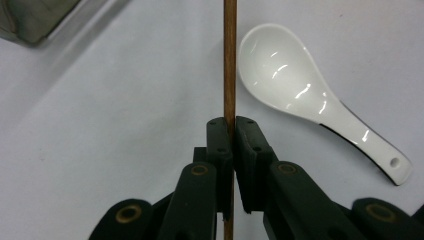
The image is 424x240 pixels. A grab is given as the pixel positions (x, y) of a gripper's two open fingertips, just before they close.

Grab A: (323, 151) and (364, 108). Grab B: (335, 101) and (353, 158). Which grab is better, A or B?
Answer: A

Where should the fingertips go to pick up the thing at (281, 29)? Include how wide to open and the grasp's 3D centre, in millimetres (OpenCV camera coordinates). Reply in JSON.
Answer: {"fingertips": [[277, 139], [329, 47]], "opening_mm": 67, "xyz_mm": [58, -17, 136]}

